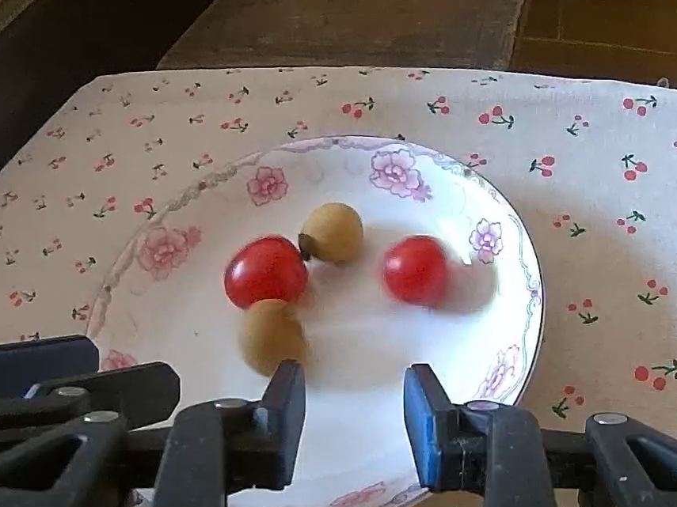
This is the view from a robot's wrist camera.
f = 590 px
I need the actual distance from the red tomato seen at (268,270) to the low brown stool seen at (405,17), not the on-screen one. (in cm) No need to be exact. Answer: 25 cm
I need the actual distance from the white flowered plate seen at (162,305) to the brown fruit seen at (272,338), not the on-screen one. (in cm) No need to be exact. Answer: 6 cm
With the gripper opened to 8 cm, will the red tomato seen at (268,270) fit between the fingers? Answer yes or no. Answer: Yes
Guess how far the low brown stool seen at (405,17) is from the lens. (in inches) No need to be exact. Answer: 16 in
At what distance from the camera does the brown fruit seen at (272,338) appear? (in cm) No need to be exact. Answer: 23 cm
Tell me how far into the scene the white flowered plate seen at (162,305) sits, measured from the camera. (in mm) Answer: 259 mm
